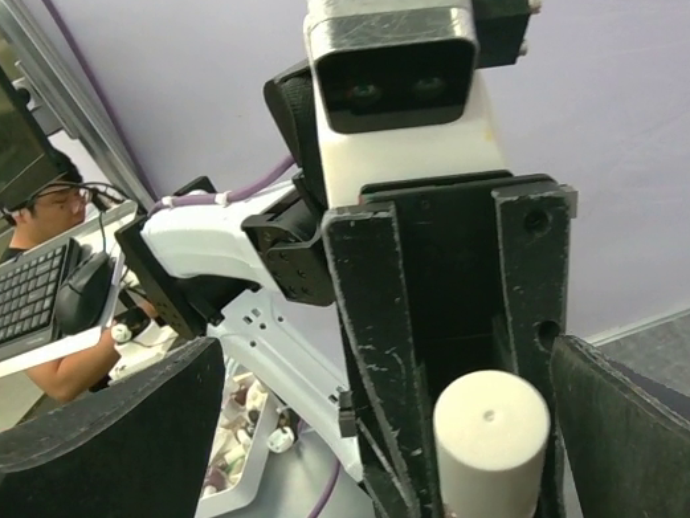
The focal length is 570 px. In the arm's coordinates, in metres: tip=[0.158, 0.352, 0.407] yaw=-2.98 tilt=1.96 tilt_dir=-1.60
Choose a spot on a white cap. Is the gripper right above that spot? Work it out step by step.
White cap: pixel (492, 408)
Where the gripper would land: (418, 400)
Offset right in the image: about 0.022 m
Offset up in the image: about -0.030 m
Image right, in the arm's axes = (cos(yaw), sin(yaw)) = (cos(-2.98), sin(-2.98)) = (-0.987, -0.161)
Image up, in the arm's axes = (-sin(yaw), cos(yaw)) = (0.161, -0.987)
Move = offset right * image right + offset up * image up = 0.022 * (-0.987, -0.161) + (-0.030) * (0.161, -0.987) = (-0.027, 0.026) m
Target = tip + move = (0.158, 0.352) + (-0.027, 0.026) = (0.131, 0.378) m
Length of the move = sqrt((-0.027)^2 + 0.026^2) = 0.037 m
Lined up (within 0.02 m)? 0.037 >= 0.02, so no
